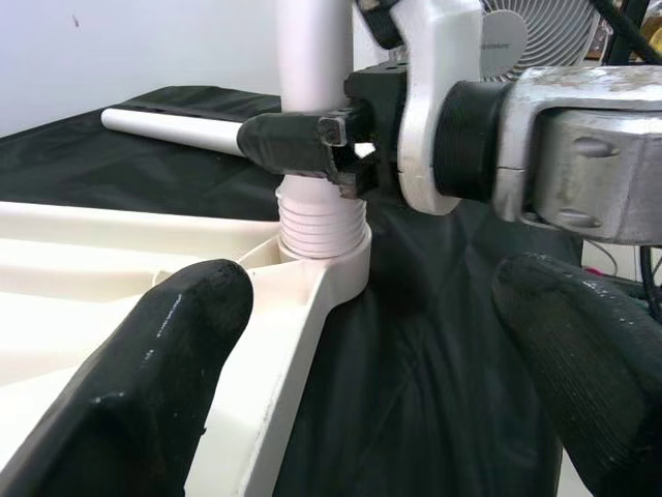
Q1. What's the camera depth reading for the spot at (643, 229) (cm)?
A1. about 11.2 centimeters

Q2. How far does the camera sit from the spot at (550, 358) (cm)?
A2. about 7.8 centimeters

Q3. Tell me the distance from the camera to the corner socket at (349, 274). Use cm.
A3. about 23.4 centimeters

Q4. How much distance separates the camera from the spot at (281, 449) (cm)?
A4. about 16.5 centimeters

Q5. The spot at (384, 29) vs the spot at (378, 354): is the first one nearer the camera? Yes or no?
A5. yes

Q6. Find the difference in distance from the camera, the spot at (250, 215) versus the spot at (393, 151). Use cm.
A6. about 17.0 centimeters

